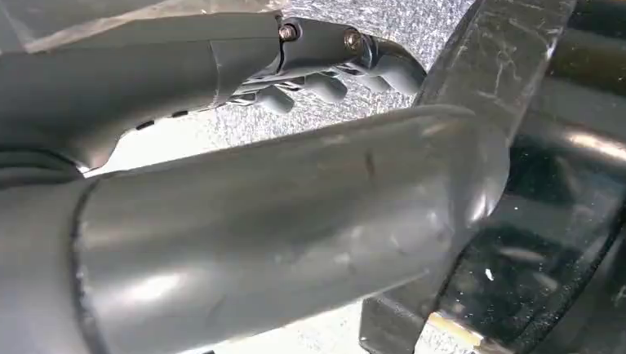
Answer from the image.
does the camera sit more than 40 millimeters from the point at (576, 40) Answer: Yep
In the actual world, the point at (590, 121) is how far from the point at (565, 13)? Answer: Approximately 26 millimeters
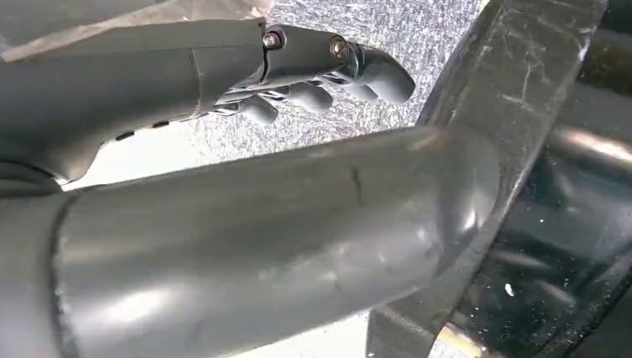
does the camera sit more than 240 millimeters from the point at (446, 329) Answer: Nope
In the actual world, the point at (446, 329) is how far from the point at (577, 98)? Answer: Approximately 70 millimeters
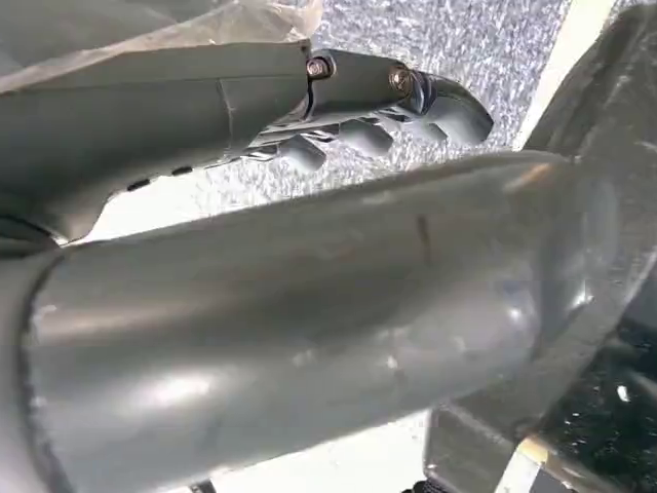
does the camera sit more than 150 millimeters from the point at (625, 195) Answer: Nope
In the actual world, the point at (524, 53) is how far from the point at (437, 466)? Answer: Approximately 938 millimeters
